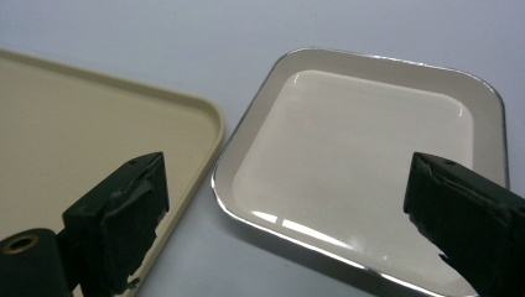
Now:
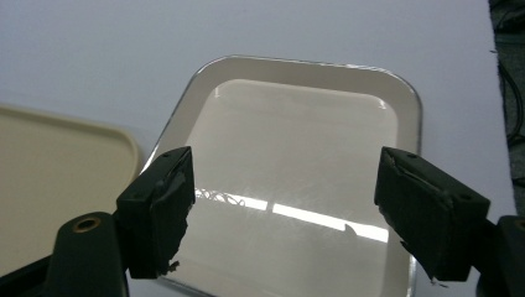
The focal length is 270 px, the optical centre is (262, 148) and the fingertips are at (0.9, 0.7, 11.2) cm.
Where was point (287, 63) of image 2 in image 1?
[366, 58]
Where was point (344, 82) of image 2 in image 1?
[420, 80]
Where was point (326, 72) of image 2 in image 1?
[403, 69]
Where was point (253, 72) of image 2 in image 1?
[329, 65]
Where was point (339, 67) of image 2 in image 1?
[418, 65]
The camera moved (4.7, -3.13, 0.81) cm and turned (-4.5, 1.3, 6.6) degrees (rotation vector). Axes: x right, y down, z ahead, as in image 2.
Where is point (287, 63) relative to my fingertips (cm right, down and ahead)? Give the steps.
In image 1: (366, 58)
Lens distortion: small
Without the rotation = (366, 58) rotated by (4.5, -1.3, -6.6) degrees = (350, 23)
Shift in x = 350 − 287 = 63 px
Pixels from centre = 350 − 262 = 88 px
Depth = (focal length × move right − pixels from centre × move ahead) / shift = (270 × 4.7 − 88 × 0.81) / 63 = (1269 − 71.28) / 63 = 1197.72 / 63 = 19.0 cm
Right of the camera = (x − centre x) × depth / focal length = (287 − 262) × 19.0 / 270 = 1.8 cm
Down from the camera = (y − centre y) × depth / focal length = (63 − 148) × 19.0 / 270 = -6.0 cm
Offset = (right, down, depth) − fingertips = (1.8, -6.0, 19.0) − (0.9, 0.7, 11.2) = (0.9, -6.7, 7.8) cm
Between the fingers? no
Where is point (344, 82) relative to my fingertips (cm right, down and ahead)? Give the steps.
In image 1: (420, 80)
Lens distortion: small
Without the rotation = (420, 80) rotated by (4.5, -1.3, -6.6) degrees = (406, 40)
Shift in x = 406 − 344 = 62 px
Pixels from centre = 406 − 262 = 144 px
Depth = (focal length × move right − pixels from centre × move ahead) / shift = (270 × 4.7 − 144 × 0.81) / 62 = (1269 − 116.64) / 62 = 1152.36 / 62 = 18.6 cm
Right of the camera = (x − centre x) × depth / focal length = (344 − 262) × 18.6 / 270 = 5.6 cm
Down from the camera = (y − centre y) × depth / focal length = (82 − 148) × 18.6 / 270 = -4.5 cm
Offset = (right, down, depth) − fingertips = (5.6, -4.5, 18.6) − (0.9, 0.7, 11.2) = (4.7, -5.2, 7.4) cm
Between the fingers? no
